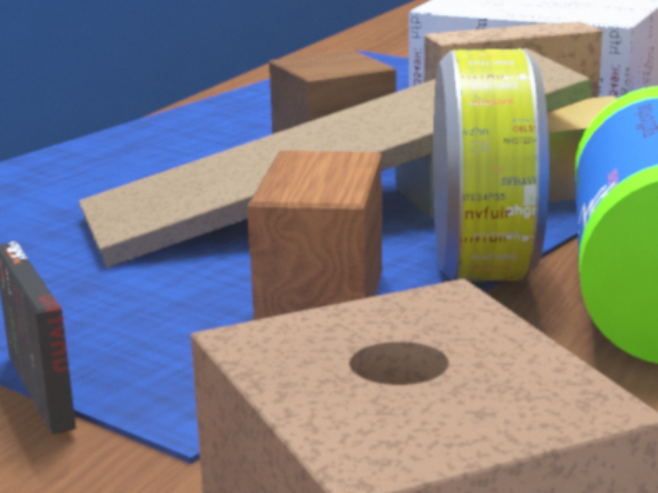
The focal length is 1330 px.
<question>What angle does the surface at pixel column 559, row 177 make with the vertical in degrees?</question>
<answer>0 deg</answer>
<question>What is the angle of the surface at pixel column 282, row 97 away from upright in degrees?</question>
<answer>0 deg</answer>
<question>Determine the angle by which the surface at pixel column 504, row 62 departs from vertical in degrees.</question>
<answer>78 deg</answer>
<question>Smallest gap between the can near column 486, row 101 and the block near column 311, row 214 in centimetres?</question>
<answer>2.2 centimetres</answer>
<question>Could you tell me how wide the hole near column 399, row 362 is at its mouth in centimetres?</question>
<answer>2.0 centimetres</answer>
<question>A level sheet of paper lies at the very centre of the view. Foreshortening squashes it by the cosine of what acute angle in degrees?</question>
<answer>69 deg</answer>
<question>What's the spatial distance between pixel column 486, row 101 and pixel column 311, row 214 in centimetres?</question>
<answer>7.4 centimetres</answer>
